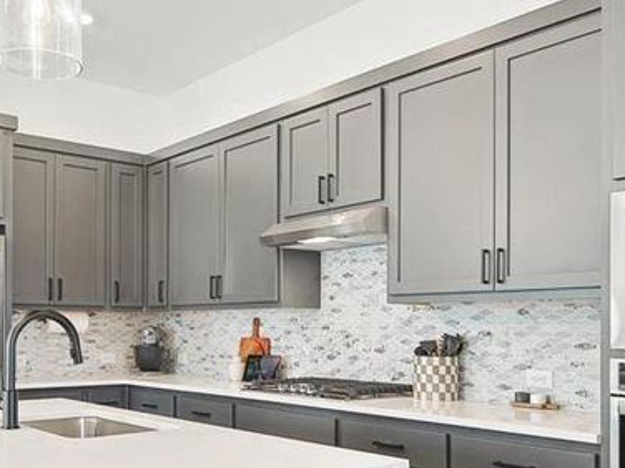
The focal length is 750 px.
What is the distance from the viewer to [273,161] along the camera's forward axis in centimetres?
421

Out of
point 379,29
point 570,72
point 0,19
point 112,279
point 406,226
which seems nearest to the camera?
point 0,19

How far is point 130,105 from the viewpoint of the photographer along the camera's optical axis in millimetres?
5589

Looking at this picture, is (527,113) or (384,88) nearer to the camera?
(527,113)

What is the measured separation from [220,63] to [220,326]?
176 cm

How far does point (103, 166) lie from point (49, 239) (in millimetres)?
670

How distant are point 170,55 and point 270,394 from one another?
2.42m

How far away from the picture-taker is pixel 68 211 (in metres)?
4.76

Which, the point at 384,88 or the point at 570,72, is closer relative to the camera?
the point at 570,72

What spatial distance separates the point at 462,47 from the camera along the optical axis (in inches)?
129

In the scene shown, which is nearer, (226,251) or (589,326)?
(589,326)

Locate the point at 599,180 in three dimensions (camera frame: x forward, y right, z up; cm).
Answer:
(278, 100, 18)

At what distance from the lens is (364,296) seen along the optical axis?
4.03 m

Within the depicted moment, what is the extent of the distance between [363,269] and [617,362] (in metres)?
1.83

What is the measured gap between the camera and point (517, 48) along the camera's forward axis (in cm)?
309

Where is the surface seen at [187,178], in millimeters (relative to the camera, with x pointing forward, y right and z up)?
(4863, -829, 351)

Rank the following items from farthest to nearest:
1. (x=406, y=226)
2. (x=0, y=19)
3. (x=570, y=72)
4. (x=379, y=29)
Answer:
(x=379, y=29) → (x=406, y=226) → (x=570, y=72) → (x=0, y=19)

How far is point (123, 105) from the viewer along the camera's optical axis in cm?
554

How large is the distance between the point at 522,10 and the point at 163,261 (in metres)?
2.70

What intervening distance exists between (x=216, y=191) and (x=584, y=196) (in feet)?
7.71

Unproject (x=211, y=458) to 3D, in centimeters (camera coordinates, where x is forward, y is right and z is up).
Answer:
(171, -24, -54)

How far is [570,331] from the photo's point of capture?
10.3 ft

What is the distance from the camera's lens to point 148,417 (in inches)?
99.6
